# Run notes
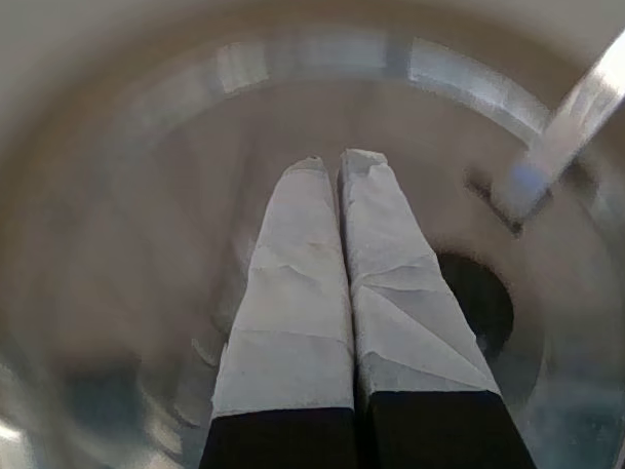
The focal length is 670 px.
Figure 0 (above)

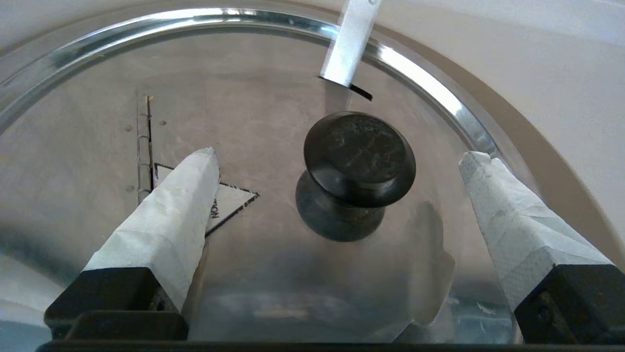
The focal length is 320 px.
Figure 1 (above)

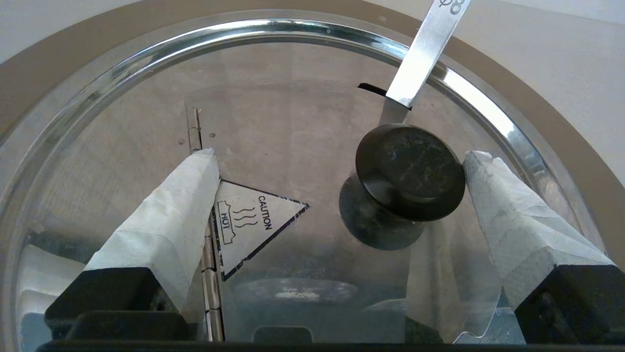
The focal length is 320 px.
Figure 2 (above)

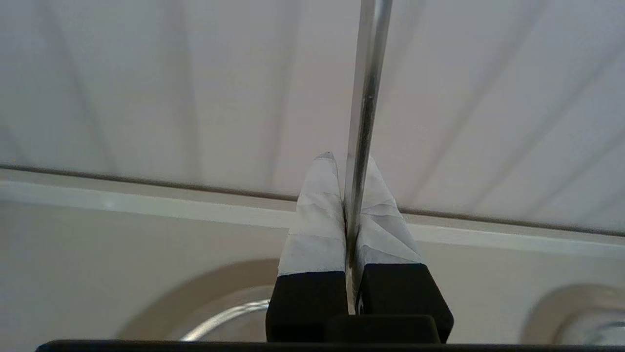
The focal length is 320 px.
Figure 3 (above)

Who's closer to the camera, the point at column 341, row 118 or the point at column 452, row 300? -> The point at column 341, row 118
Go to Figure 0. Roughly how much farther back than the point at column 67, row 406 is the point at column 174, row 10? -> 7.8 cm
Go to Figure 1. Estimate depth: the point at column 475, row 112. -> 18.3 cm
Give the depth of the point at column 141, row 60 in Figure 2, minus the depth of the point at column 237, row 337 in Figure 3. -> -11.8 cm
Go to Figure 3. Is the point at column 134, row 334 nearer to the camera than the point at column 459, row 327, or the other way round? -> The point at column 134, row 334
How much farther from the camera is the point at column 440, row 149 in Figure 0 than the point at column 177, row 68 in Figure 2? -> 14.3 cm
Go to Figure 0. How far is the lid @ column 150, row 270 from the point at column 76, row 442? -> 7.3 cm
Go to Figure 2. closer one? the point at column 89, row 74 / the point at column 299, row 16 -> The point at column 89, row 74
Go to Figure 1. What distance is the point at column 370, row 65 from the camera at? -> 19.6 cm
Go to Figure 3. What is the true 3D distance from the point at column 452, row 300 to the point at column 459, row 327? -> 2.8 cm
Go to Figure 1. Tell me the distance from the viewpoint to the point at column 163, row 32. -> 17.2 cm
